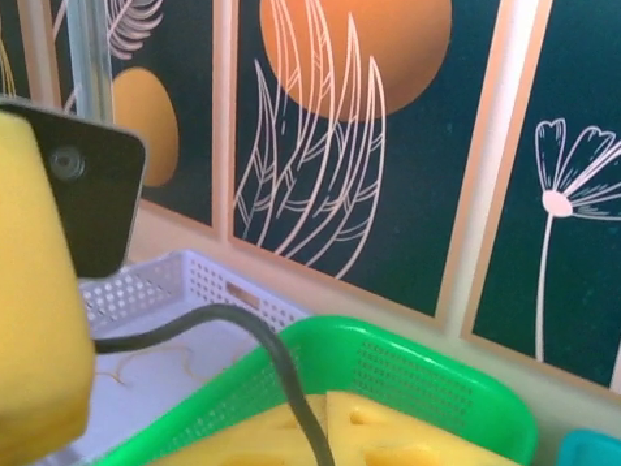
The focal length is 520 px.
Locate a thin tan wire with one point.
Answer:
[146,349]

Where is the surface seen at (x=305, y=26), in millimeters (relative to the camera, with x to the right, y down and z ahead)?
(-6, -227, 564)

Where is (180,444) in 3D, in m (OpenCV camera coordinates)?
(-0.111, 0.180, 0.436)

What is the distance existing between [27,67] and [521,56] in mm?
645

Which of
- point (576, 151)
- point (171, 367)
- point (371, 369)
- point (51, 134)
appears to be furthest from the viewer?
point (171, 367)

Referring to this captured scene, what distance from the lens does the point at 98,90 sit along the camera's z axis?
78.8 cm

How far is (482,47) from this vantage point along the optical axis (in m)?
0.463

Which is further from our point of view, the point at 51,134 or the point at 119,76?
the point at 119,76

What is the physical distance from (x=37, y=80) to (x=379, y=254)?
1.794 ft

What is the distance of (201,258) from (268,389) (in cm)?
26.3

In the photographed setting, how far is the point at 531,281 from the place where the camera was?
50.0 cm

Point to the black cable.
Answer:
(290, 384)

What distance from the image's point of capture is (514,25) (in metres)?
0.442

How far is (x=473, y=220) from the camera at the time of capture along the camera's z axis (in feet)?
1.696

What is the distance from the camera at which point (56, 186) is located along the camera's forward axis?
12.7cm

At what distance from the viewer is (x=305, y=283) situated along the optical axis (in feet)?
2.223

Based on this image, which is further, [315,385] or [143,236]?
[143,236]

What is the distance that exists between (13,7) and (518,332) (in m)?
0.745

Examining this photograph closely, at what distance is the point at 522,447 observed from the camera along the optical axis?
17.09 inches
